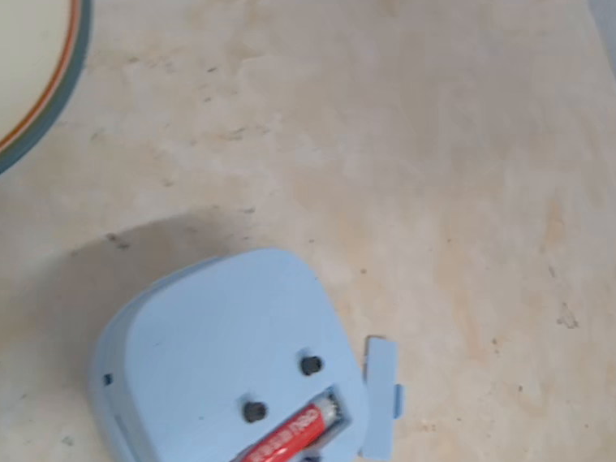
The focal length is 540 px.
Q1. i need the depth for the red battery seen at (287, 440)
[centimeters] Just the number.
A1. 19.3

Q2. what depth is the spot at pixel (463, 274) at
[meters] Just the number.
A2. 0.342

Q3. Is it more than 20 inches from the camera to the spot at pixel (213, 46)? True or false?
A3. False.

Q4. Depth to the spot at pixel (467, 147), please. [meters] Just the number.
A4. 0.383

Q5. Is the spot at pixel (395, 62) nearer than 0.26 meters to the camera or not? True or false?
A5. False.

